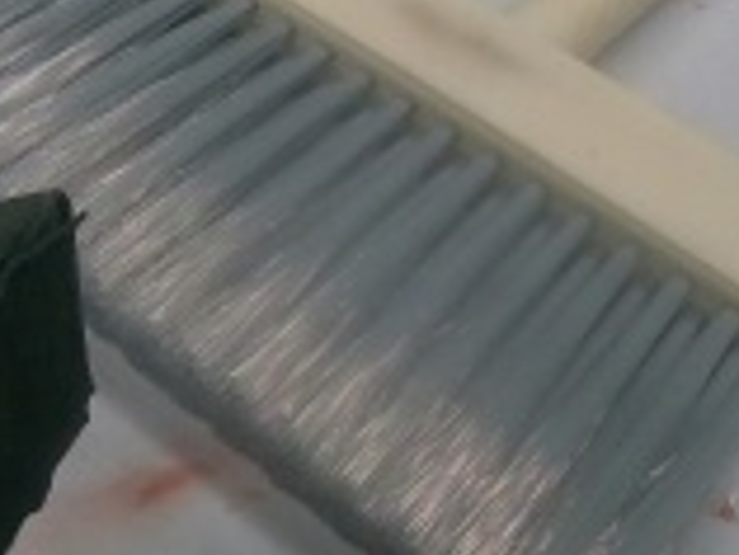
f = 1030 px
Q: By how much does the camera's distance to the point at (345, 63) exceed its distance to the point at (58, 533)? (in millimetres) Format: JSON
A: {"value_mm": 45}
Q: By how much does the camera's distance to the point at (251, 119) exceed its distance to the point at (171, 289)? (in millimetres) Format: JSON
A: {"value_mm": 25}
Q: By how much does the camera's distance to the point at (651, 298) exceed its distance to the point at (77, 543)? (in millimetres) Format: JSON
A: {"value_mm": 24}
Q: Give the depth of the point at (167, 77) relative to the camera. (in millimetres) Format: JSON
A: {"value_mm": 181}
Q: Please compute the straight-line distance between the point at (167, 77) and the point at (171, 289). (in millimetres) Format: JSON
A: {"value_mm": 46}
